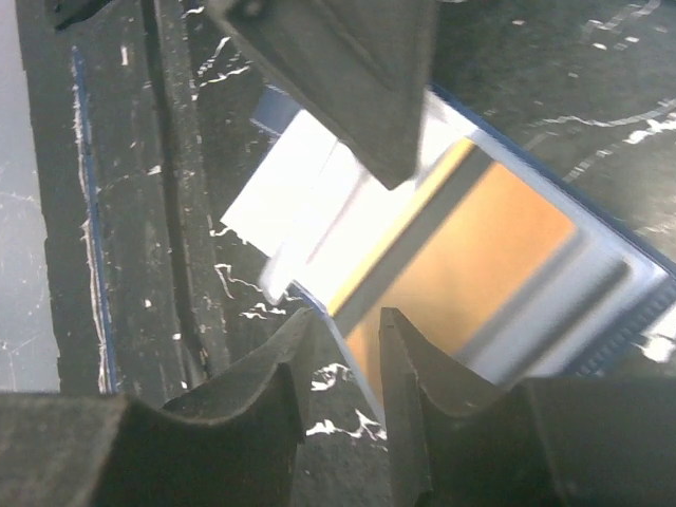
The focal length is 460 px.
Query: how much farther is the spot at 163,109 compared to the spot at 363,229
No need to be exact. Say it as you would aloud.
Result: ninety-one millimetres
Query: Looking at this photo, is the spot at 185,311 or the spot at 655,58 farther from where the picture was taken?
Result: the spot at 185,311
Query: The spot at 433,70 — depth? No need to be exact. Say it as you would aloud.
Result: one hundred seventy-nine millimetres
Query: Tell me the distance from the camera to the spot at 105,260. No need to be exact. Say it as you would aloud.
Result: two hundred eighty-nine millimetres
